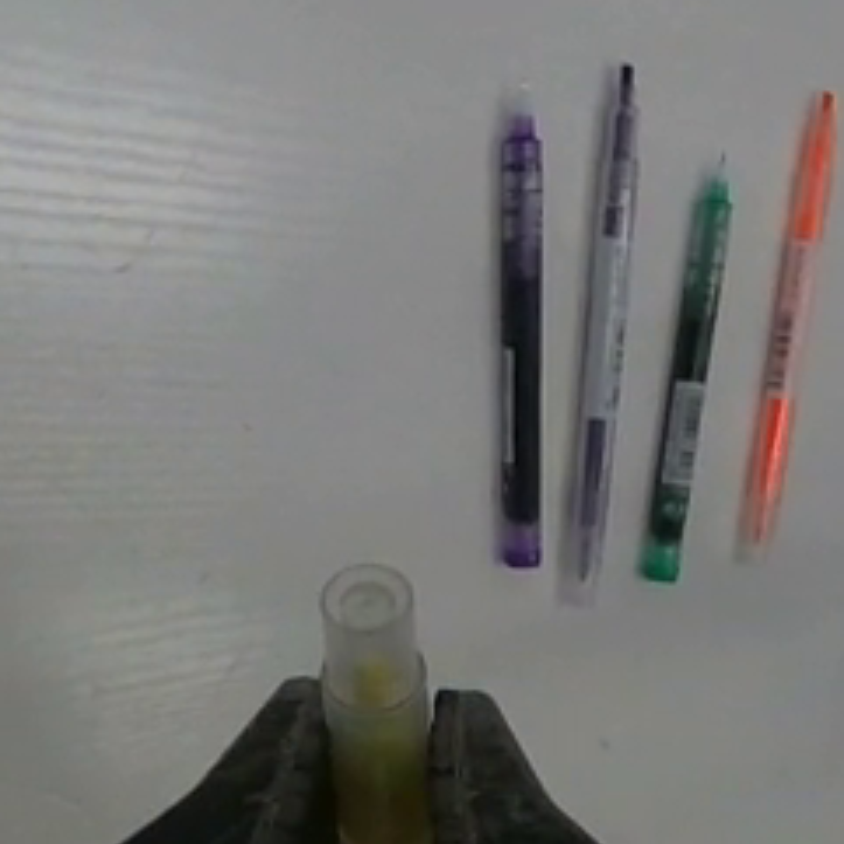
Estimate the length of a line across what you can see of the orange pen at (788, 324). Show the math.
True size ~ 14.1 cm
Endpoints: (752, 552), (826, 92)
Size in pixels = sqrt((826 - 752)**2 + (552 - 92)**2) = 466 px
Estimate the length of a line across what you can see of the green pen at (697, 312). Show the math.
True size ~ 11.9 cm
Endpoints: (660, 578), (718, 165)
Size in pixels = sqrt((718 - 660)**2 + (578 - 165)**2) = 417 px
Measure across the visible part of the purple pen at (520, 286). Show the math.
True size ~ 11.5 cm
Endpoints: (520, 110), (520, 569)
Size in pixels = 569 - 110 = 459 px
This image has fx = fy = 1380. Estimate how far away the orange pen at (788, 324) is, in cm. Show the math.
Distance from the camera = focal length * true size / size in pixels = 1380 * 14.1 / 466 = 41.8 cm
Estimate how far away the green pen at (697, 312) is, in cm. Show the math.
Distance from the camera = focal length * true size / size in pixels = 1380 * 11.9 / 417 = 39.4 cm
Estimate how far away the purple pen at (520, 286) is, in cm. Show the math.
Distance from the camera = focal length * true size / size in pixels = 1380 * 11.5 / 459 = 34.6 cm
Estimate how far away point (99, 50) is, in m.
0.270
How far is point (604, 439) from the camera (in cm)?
37.0
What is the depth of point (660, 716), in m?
0.415
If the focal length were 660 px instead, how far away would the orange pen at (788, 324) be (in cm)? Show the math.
Distance from the camera = focal length * true size / size in pixels = 660 * 14.1 / 466 = 20.0 cm
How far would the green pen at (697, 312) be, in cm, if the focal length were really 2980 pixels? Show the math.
Distance from the camera = focal length * true size / size in pixels = 2980 * 11.9 / 417 = 85.0 cm
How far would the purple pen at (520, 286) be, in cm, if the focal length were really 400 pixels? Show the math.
Distance from the camera = focal length * true size / size in pixels = 400 * 11.5 / 459 = 10.0 cm
